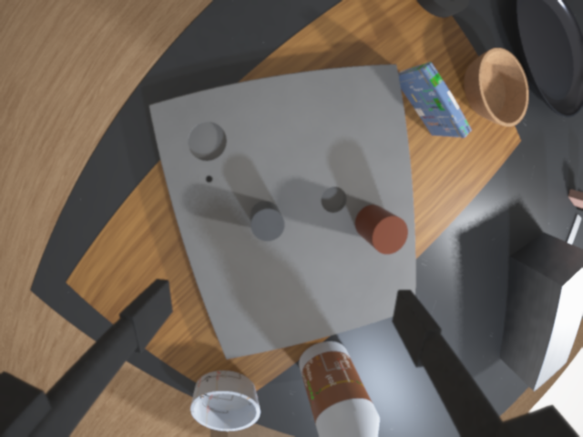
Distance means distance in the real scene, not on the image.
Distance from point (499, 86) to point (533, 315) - 0.263 m
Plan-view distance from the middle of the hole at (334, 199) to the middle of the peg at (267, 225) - 0.052 m
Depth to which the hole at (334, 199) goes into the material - 0.007 m
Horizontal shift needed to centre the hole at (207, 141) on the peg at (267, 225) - 0.067 m
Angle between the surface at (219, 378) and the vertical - 5 degrees
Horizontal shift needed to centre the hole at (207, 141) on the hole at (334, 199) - 0.100 m
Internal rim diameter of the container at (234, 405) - 0.062 m
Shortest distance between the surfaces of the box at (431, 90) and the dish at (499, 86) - 0.039 m
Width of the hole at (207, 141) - 0.027 m
